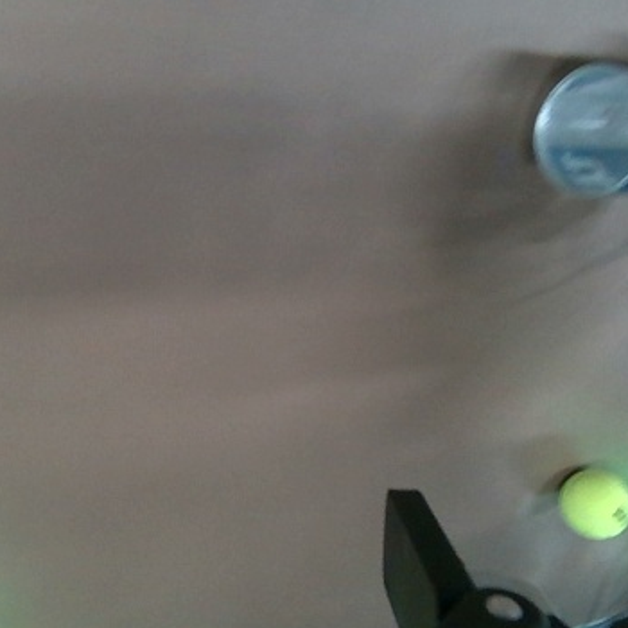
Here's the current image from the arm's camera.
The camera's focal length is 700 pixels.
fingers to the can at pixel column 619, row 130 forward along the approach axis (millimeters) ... 248
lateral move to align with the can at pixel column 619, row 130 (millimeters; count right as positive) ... 239
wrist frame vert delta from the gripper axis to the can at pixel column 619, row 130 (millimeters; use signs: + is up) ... 119
